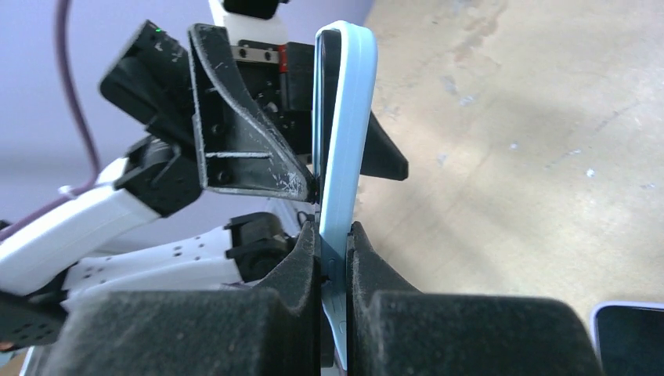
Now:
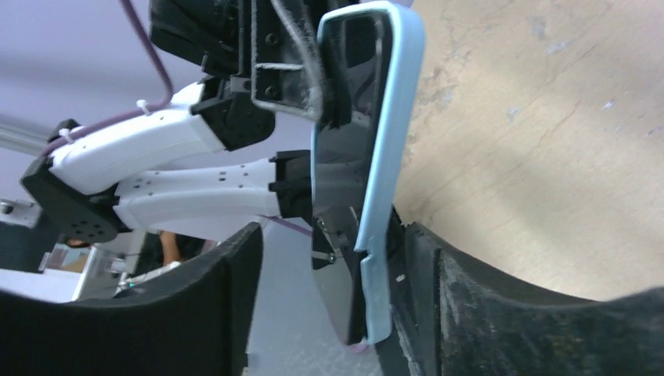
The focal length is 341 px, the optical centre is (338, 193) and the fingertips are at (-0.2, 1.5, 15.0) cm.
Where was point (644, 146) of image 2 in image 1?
[546, 178]
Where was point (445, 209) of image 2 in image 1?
[397, 251]
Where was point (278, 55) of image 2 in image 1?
[224, 142]
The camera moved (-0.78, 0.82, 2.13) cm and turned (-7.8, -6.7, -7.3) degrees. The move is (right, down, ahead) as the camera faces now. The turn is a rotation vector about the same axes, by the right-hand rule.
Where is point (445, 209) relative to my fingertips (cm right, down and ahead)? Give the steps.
Match in image 1: (397, 251)
Lens distortion: small
With the camera's turn undone = (397, 251) rotated by (7.8, 6.7, 7.3) degrees = (433, 215)
Disparity in x = 433 - 445 = -12 px
Pixels from centre = 433 - 338 = 95 px
Depth = (focal length * move right - pixels from centre * move ahead) / disparity = (341 * (-0.78) - 95 * 2.13) / (-12) = (-265.98 - 202.35) / (-12) = -468.33 / (-12) = 39.0 cm
Right of the camera = (x - centre x) * depth / focal length = (445 - 338) * 39.0 / 341 = 12.2 cm
Down from the camera = (y - centre y) * depth / focal length = (209 - 193) * 39.0 / 341 = 1.8 cm
Offset = (right, down, depth) - fingertips = (12.2, 1.8, 39.0) - (-0.2, 1.5, 15.0) = (12.4, 0.3, 24.0) cm
Would the fingertips close on that exact spot? no
